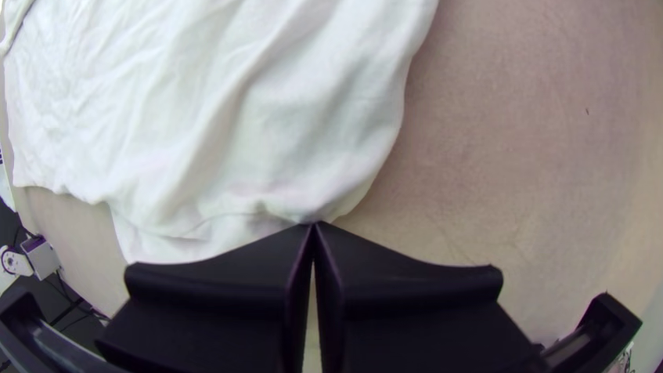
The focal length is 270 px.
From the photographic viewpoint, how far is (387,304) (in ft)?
0.131

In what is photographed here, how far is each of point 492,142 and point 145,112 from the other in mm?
166

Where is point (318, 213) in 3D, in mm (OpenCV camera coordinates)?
(-5, 10, 101)

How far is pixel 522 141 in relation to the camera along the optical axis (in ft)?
0.318

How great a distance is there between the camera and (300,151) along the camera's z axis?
3.83 inches

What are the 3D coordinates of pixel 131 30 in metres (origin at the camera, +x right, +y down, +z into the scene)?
(-0.115, -0.086, 0.103)

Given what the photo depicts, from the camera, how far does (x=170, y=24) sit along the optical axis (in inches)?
3.73

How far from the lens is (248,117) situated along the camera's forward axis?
0.097 metres

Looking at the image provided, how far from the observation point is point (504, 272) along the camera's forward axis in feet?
0.403

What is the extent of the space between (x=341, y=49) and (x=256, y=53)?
0.032m

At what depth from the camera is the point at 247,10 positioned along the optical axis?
86 millimetres

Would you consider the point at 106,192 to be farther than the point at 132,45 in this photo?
Yes

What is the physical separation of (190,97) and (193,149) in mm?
24

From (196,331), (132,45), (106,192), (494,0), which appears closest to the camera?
(196,331)

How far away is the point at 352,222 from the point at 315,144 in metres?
0.046

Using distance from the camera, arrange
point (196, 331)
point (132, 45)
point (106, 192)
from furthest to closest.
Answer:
1. point (106, 192)
2. point (132, 45)
3. point (196, 331)

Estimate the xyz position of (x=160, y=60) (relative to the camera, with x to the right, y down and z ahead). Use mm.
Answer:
(-81, -58, 98)

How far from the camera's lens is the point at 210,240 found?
121 millimetres

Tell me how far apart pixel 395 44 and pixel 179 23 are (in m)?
0.093

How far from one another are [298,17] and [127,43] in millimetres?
112

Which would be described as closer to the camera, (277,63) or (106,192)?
(277,63)

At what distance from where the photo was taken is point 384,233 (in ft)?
0.409

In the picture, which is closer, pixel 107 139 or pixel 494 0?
pixel 494 0
